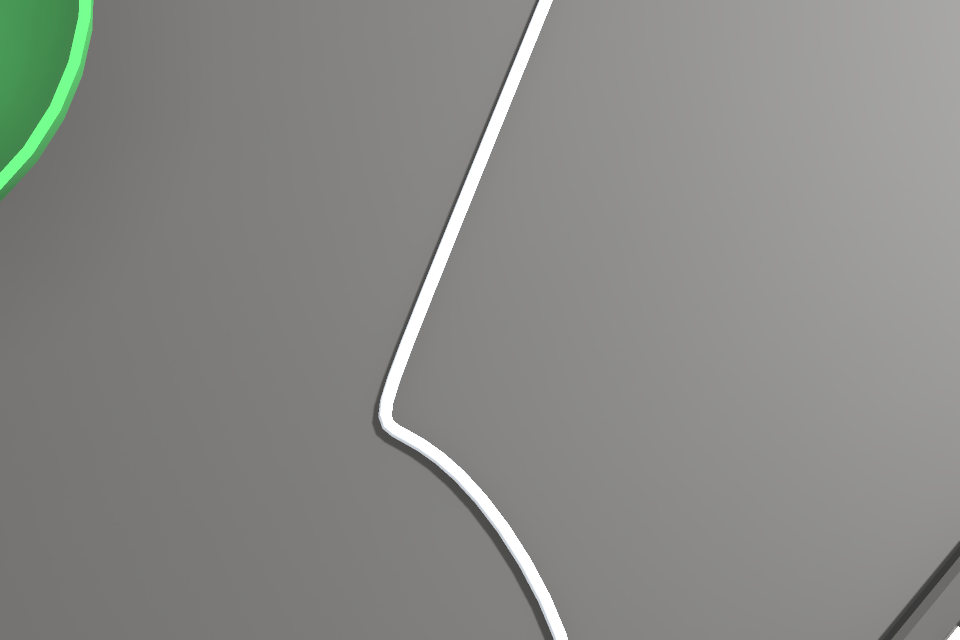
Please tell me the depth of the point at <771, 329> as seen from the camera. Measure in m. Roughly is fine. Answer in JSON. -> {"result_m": 0.45}
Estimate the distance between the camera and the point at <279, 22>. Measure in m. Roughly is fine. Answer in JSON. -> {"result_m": 0.46}
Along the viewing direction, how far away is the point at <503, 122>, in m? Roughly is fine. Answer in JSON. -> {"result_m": 0.46}
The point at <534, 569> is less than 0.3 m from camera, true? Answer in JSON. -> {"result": false}
